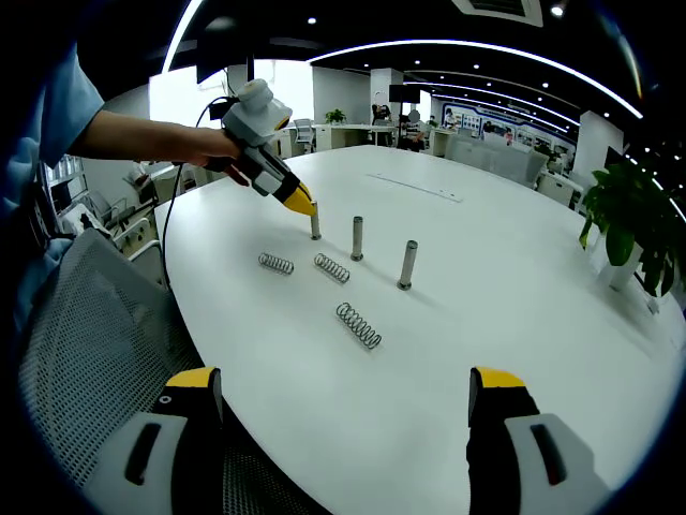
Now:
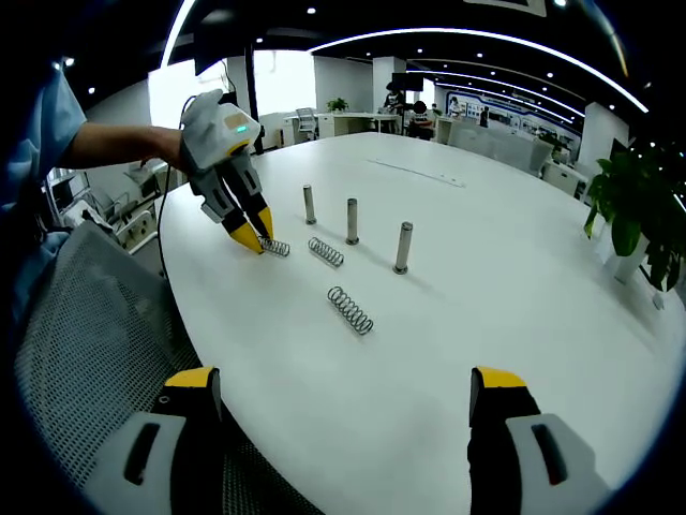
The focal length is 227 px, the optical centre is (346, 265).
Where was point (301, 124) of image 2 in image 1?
[299, 135]
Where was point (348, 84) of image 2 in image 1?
[346, 95]
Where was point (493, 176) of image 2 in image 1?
[490, 190]
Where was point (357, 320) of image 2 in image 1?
[366, 335]
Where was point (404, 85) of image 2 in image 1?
[401, 97]
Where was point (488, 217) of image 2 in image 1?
[486, 232]
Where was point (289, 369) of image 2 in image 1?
[300, 383]
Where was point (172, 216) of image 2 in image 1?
[172, 225]
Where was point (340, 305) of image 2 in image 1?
[348, 320]
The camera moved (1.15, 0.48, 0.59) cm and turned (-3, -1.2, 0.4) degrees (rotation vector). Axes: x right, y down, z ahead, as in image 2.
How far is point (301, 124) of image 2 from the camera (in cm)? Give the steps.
In image 1: (299, 135)
Lens distortion: too large to triangulate
Depth ≈ 370.4 cm
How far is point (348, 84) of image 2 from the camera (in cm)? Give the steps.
In image 1: (346, 95)
Lens distortion: too large to triangulate
Depth ≈ 431.2 cm
